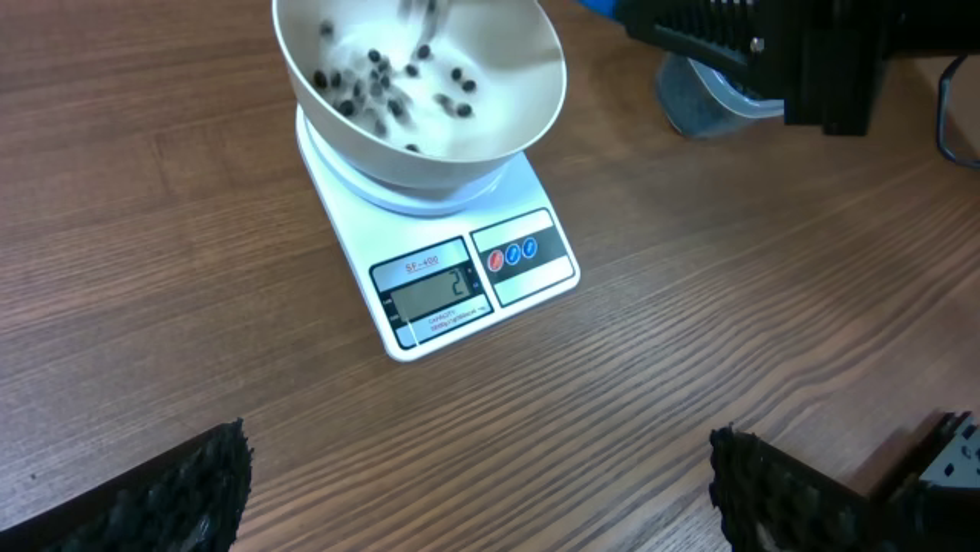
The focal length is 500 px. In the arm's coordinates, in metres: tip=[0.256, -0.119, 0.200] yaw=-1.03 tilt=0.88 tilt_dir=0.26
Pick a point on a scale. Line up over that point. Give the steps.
Scale: at (461, 258)
Where the gripper would land: (365, 466)
Gap right in the image ≈ 0.046 m
Gap up in the image ≈ 0.129 m
Image right, in the arm's axes = (cos(yaw), sin(yaw)) = (cos(-1.03), sin(-1.03)) = (0.515, -0.857)
Image up, in the arm's axes = (-sin(yaw), cos(yaw)) = (0.857, 0.515)
Move = gap right × image right + gap up × image up = 0.046 × (0.515, -0.857) + 0.129 × (0.857, 0.515) = (0.134, 0.027) m
Target = tip + move = (0.256, -0.119) + (0.134, 0.027) = (0.390, -0.092) m
Distance to move = √(0.134² + 0.027²) = 0.137 m
Lined up before moving (within 0.02 m)? 0.137 ≥ 0.02, so no
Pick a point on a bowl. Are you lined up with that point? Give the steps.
Bowl: at (495, 40)
Where the gripper would land: (365, 466)
Gap right in the image ≈ 0.052 m
Gap up in the image ≈ 0.275 m
Image right, in the arm's axes = (cos(yaw), sin(yaw)) = (cos(-1.03), sin(-1.03)) = (0.515, -0.857)
Image up, in the arm's axes = (-sin(yaw), cos(yaw)) = (0.857, 0.515)
Move = gap right × image right + gap up × image up = 0.052 × (0.515, -0.857) + 0.275 × (0.857, 0.515) = (0.262, 0.097) m
Target = tip + move = (0.256, -0.119) + (0.262, 0.097) = (0.518, -0.022) m
Distance to move = √(0.262² + 0.097²) = 0.279 m
Lined up (within 0.02 m)? 0.279 ≥ 0.02, so no
